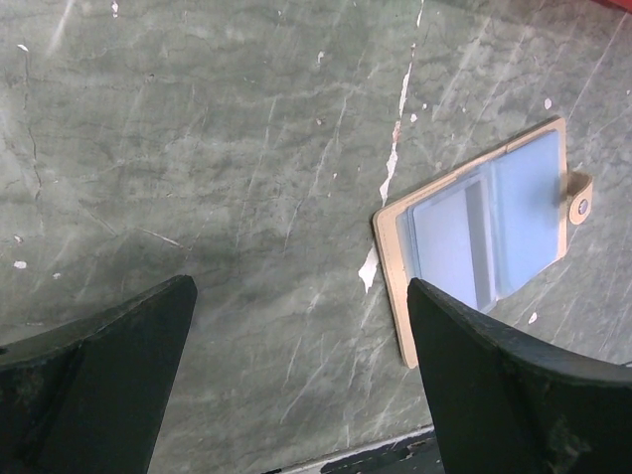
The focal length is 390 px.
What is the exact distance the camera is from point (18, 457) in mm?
63

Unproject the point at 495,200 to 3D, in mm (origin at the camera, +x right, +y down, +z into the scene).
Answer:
(103, -21, 223)

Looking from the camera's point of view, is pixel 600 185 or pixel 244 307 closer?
pixel 244 307

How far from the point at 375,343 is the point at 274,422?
0.07m

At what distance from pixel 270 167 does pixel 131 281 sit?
0.233ft

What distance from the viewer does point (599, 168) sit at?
11.57 inches

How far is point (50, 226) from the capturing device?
0.13m

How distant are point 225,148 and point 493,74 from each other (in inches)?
6.18

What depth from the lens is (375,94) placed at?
0.590 ft

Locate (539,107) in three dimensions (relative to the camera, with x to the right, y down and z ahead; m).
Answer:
(0.139, -0.080, 0.241)

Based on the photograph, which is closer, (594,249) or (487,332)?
(487,332)

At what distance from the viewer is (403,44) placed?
180mm

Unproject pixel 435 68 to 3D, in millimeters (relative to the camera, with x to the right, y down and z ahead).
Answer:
(60, -84, 193)

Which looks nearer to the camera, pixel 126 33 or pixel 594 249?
pixel 126 33

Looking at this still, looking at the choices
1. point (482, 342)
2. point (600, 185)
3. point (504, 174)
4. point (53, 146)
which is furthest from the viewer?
point (600, 185)

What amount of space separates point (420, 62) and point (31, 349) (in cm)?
18.8

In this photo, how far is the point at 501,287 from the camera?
0.25 m

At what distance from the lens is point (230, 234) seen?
0.16m

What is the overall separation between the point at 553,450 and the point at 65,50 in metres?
0.16

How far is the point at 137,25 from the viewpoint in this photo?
12.8cm

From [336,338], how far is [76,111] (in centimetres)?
15.3

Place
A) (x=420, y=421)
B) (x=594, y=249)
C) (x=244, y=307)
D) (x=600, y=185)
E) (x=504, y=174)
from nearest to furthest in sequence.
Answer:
(x=244, y=307), (x=504, y=174), (x=420, y=421), (x=600, y=185), (x=594, y=249)

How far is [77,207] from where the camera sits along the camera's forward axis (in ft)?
0.43
